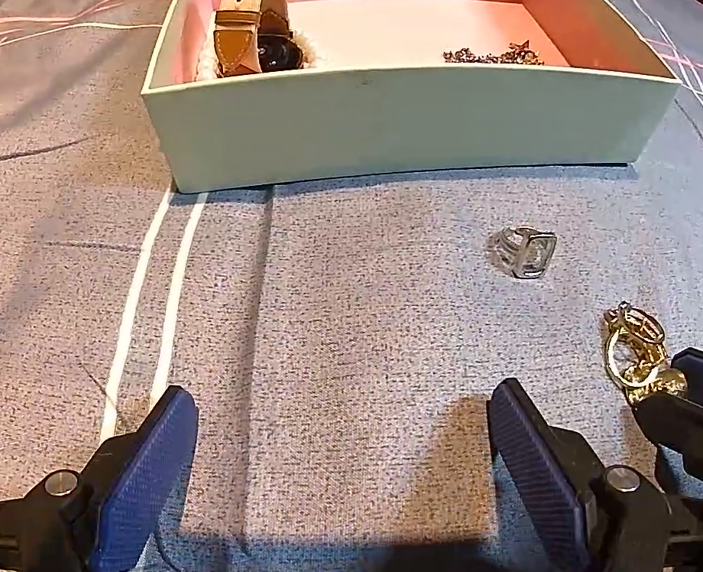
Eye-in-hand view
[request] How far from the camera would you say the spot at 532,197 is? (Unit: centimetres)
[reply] 16.9 cm
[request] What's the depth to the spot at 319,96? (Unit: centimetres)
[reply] 13.6 cm
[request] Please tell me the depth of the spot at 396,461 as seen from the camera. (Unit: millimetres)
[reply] 115 mm
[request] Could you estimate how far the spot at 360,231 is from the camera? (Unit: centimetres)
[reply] 15.5 cm
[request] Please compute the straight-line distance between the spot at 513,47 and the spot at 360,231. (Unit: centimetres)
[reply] 15.5 cm
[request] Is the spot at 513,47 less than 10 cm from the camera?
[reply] no
